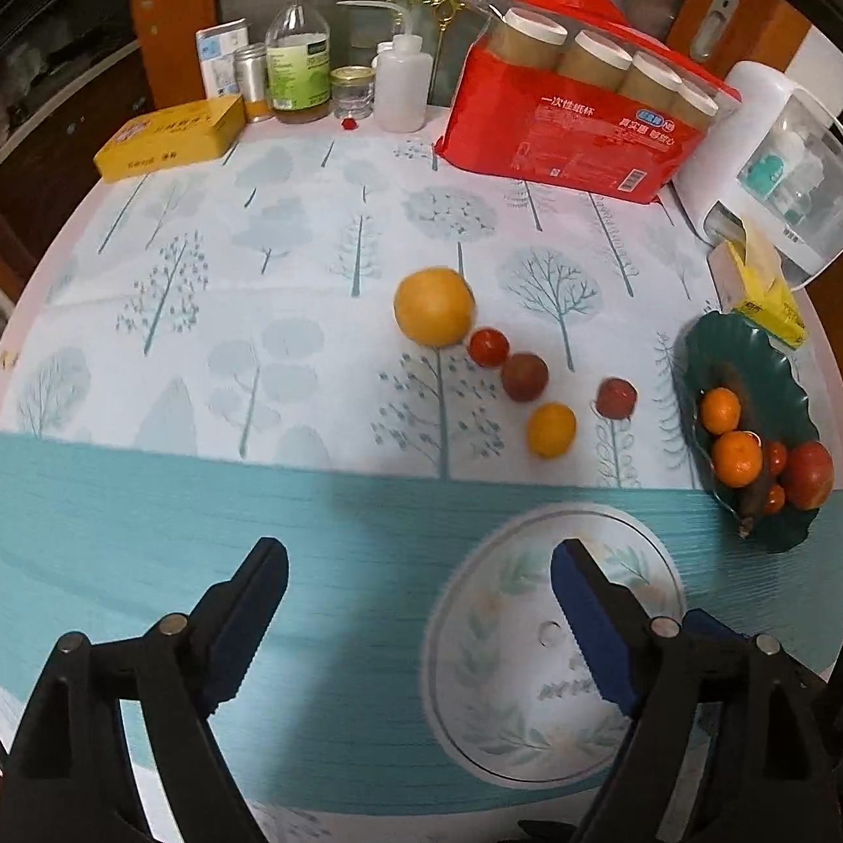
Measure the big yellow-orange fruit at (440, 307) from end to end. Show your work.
Real size ≈ 5.1 cm
Opposite edges: (394, 307), (474, 307)
Size in the image = 474 - 394 = 80 px
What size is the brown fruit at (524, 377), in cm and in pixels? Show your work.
Real size ≈ 3.2 cm
Opposite edges: (524, 352), (524, 401)
Size in the image = 401 - 352 = 49 px
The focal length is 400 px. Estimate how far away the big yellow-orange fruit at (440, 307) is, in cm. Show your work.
Depth = focal length · real size / size in the image = 400 · 5.1 / 80 = 25.5 cm
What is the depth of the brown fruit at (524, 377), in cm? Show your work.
Depth = focal length · real size / size in the image = 400 · 3.2 / 49 = 26.1 cm
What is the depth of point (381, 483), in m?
0.240
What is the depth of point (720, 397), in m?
0.250
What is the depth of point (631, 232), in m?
0.355
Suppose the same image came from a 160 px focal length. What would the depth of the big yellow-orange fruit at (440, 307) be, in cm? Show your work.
Depth = focal length · real size / size in the image = 160 · 5.1 / 80 = 10.2 cm
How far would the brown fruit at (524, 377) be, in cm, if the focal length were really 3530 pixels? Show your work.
Depth = focal length · real size / size in the image = 3530 · 3.2 / 49 = 230.5 cm
